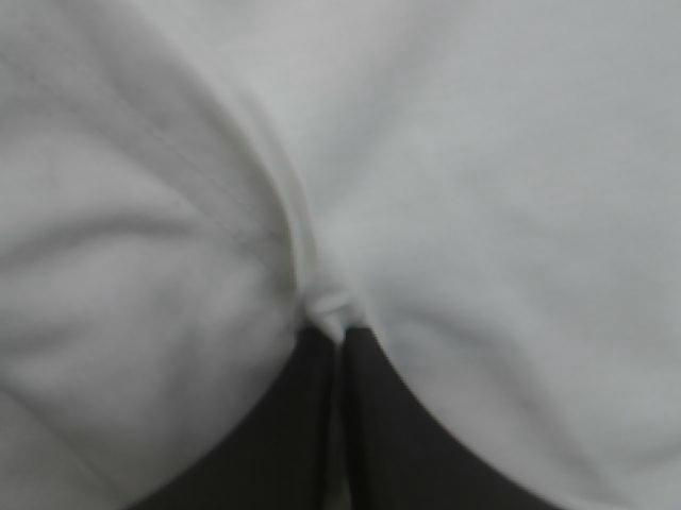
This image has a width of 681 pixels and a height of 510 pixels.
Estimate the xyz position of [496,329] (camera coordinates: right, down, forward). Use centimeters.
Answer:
(3.6, 2.3, 11.8)

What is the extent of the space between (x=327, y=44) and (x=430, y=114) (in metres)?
0.02

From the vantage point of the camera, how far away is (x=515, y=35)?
0.10m

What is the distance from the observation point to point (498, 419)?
12.7 centimetres

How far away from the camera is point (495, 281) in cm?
11.5

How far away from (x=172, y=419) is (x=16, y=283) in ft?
0.13

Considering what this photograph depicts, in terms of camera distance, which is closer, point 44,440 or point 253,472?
point 253,472

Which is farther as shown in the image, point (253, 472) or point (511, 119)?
point (511, 119)

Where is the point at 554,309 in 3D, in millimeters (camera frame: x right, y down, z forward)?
(50, 18, 120)

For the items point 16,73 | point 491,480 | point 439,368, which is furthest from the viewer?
point 439,368

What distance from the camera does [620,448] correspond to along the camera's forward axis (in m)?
0.13

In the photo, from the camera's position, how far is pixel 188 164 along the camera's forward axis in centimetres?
9.8

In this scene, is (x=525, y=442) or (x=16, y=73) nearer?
(x=16, y=73)

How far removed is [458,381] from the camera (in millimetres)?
123

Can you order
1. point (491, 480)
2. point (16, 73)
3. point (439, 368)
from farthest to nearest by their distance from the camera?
point (439, 368) > point (16, 73) > point (491, 480)

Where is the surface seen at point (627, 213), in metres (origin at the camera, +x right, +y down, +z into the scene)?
(0.062, -0.003, 0.114)

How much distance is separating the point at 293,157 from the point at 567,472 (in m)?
0.10

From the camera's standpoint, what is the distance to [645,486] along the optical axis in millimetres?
137

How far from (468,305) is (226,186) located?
0.06m

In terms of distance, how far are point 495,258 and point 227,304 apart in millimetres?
57

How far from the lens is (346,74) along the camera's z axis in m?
0.10

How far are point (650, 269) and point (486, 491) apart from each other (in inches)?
3.22

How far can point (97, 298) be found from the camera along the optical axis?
9.9cm
